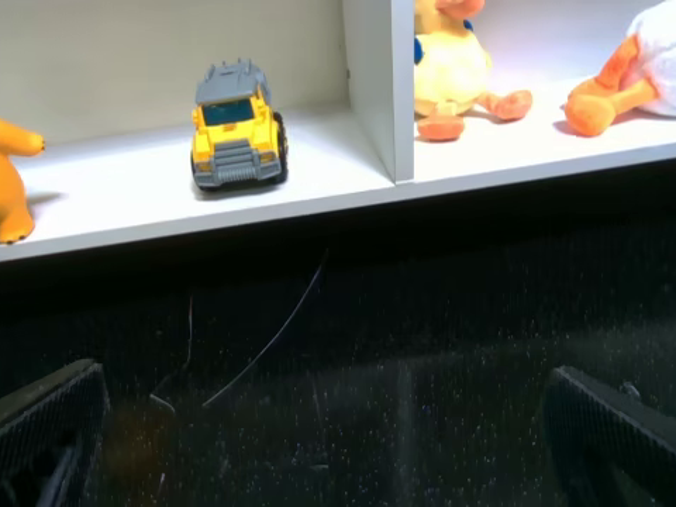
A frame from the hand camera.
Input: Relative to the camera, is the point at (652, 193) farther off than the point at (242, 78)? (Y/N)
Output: Y
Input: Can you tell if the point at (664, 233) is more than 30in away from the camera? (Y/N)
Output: N
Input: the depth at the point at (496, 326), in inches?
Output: The point at (496, 326) is at a depth of 12.7in.
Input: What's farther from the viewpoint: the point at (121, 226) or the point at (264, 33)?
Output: Of the point at (121, 226) and the point at (264, 33), the one with the larger depth is the point at (264, 33).
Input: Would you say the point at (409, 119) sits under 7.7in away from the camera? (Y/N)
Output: N
